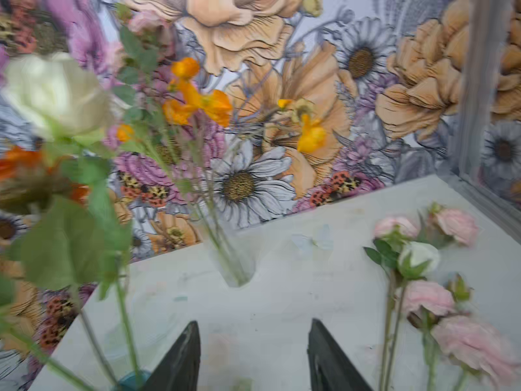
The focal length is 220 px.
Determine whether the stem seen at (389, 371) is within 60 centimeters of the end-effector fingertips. Yep
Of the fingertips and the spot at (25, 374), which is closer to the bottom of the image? The spot at (25, 374) is closer to the bottom edge than the fingertips.
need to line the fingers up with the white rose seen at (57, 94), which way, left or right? The side of the gripper that the white rose seen at (57, 94) is on is the left.
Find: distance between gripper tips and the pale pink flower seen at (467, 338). Measured at the fingertips, my distance to the pale pink flower seen at (467, 338) is 326 millimeters.
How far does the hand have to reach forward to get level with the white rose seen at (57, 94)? To be level with the white rose seen at (57, 94), the gripper must still advance 127 millimeters.
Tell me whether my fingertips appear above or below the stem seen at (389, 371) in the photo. The fingertips appear above the stem seen at (389, 371) in the photo.
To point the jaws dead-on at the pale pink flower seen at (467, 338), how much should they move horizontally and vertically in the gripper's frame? To center the pale pink flower seen at (467, 338) on the tool axis, the gripper moves 258 millimeters to the right and 166 millimeters down.
